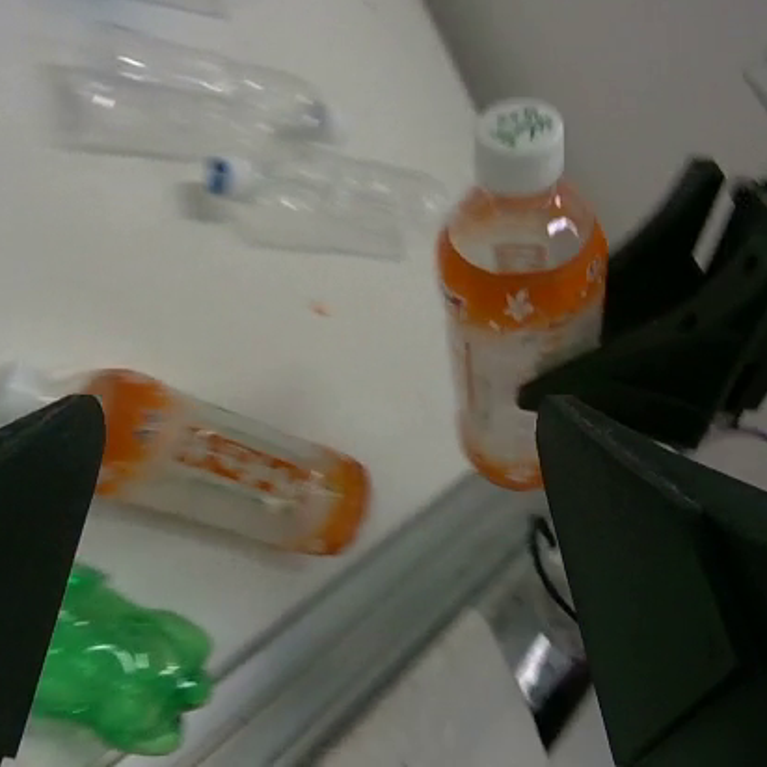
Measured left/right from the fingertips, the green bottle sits 9 centimeters left.
